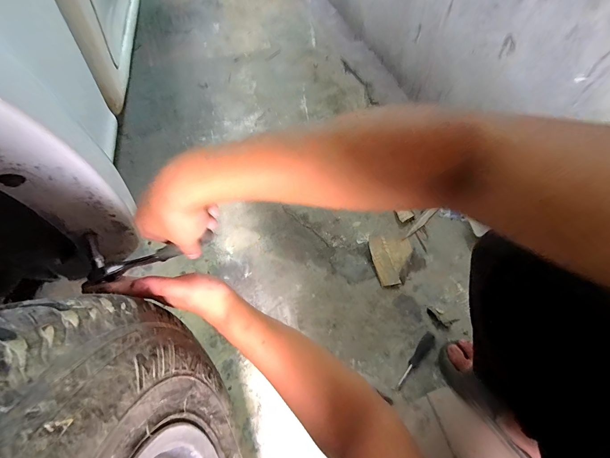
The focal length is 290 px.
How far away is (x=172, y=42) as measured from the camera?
1.45 metres

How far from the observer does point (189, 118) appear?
1.10 m

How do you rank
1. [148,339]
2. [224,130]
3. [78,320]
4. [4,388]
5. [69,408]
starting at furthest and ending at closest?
[224,130], [148,339], [78,320], [69,408], [4,388]

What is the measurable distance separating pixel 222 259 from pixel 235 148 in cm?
61.3

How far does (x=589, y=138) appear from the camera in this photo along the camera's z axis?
17.7 cm

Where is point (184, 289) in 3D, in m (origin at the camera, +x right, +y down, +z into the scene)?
(-0.140, 0.070, 0.337)

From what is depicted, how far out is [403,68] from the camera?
114.0 centimetres

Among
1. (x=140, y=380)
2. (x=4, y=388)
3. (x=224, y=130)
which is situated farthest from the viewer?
(x=224, y=130)

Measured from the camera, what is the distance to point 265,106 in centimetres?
113.0

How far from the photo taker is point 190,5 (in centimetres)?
170.7

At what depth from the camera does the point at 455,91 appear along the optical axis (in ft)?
3.03

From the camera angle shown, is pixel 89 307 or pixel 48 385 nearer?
pixel 48 385

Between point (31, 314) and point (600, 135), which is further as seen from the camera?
point (31, 314)

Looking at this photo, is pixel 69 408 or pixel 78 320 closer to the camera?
pixel 69 408

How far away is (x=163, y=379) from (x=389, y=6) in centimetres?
142.0

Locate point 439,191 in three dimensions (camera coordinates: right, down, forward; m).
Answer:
(0.103, -0.028, 0.221)

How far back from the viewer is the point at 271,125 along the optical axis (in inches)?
41.83

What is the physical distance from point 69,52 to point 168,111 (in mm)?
765

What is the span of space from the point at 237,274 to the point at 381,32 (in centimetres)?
116.4

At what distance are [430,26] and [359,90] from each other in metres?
0.32

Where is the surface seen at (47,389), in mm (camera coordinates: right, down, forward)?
(-149, 93, 167)

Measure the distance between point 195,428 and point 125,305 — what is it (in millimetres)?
196

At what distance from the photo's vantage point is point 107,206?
0.33m
